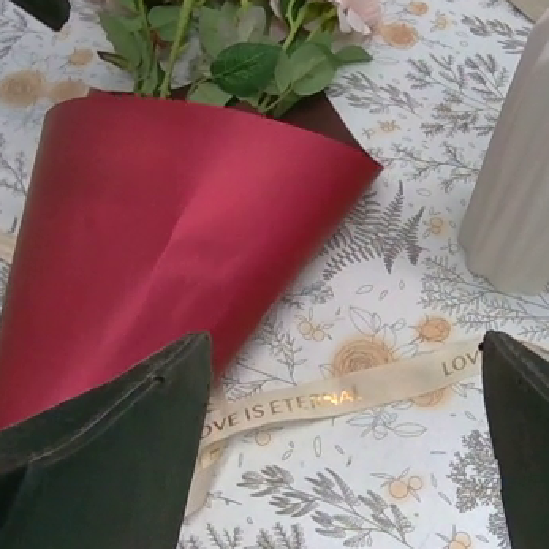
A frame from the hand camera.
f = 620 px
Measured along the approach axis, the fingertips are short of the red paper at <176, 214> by 0.161 metres.
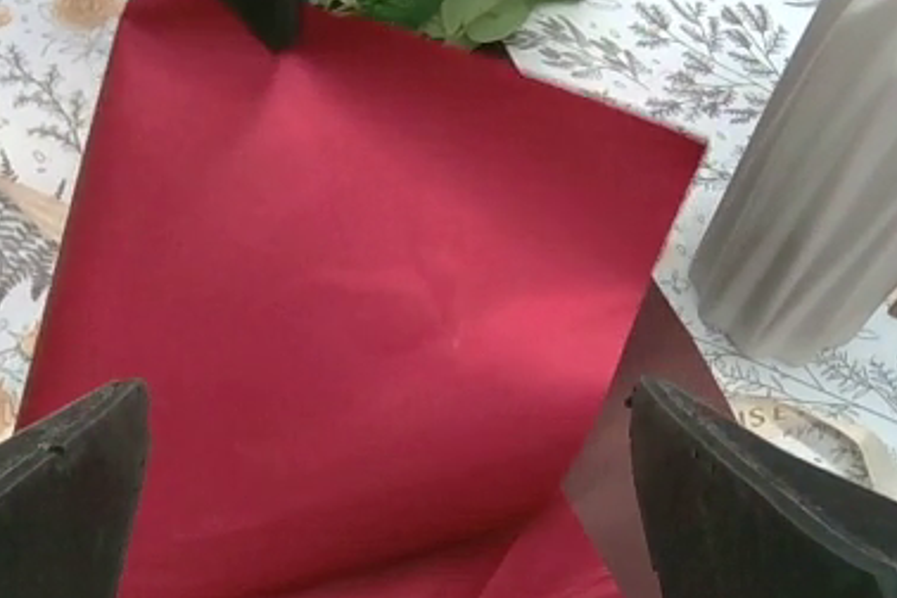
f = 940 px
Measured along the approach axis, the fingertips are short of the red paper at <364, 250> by 0.128 metres.
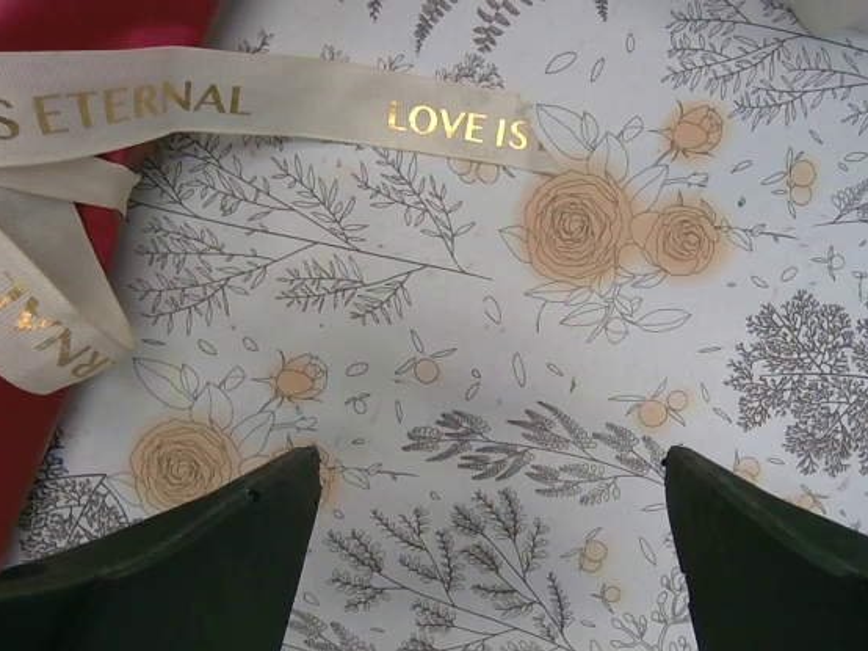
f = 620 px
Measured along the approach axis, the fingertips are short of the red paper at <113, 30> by 0.095 metres.
